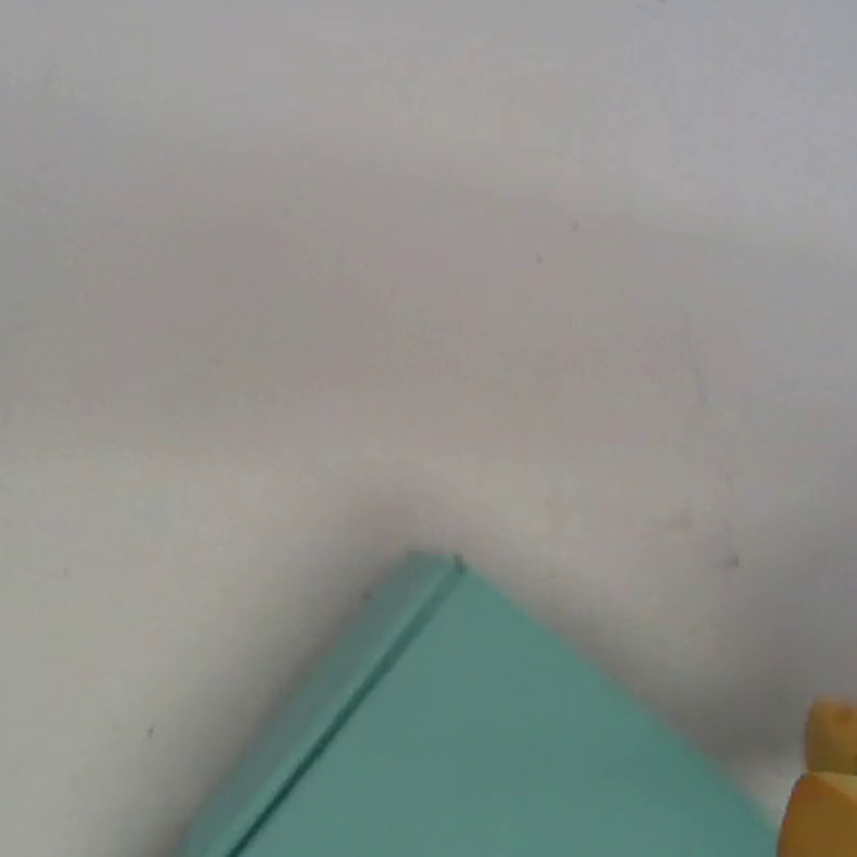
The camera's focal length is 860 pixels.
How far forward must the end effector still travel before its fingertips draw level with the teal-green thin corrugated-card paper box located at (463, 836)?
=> 0.084m ahead.
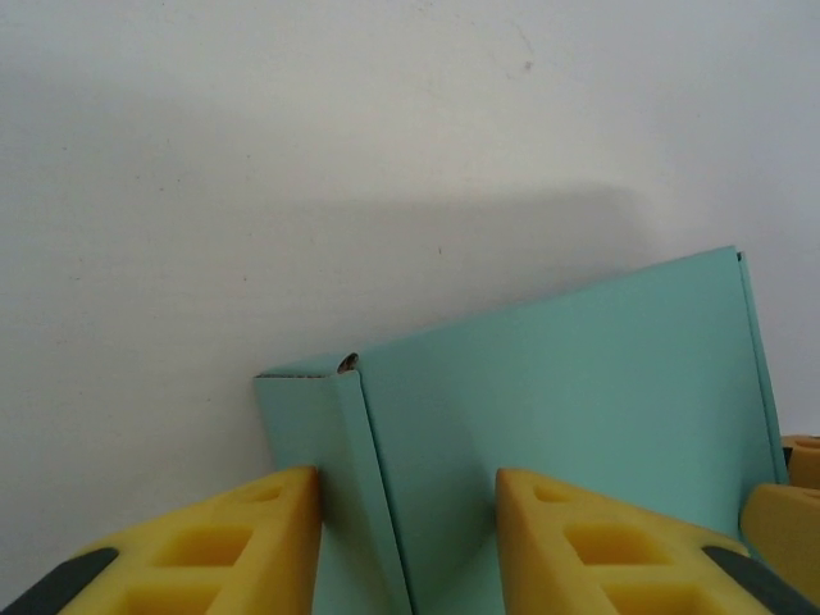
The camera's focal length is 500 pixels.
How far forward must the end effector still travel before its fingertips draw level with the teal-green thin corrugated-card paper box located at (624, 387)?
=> 0.025m ahead.
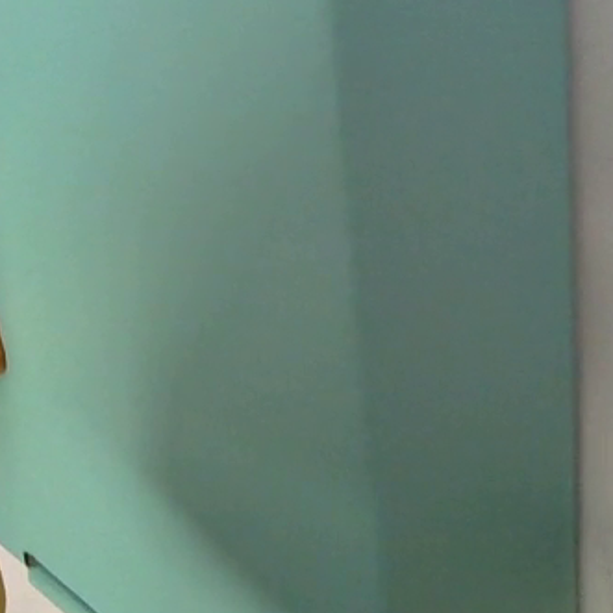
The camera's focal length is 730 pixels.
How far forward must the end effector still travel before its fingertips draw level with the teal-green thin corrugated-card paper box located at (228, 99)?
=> 0.010m ahead.
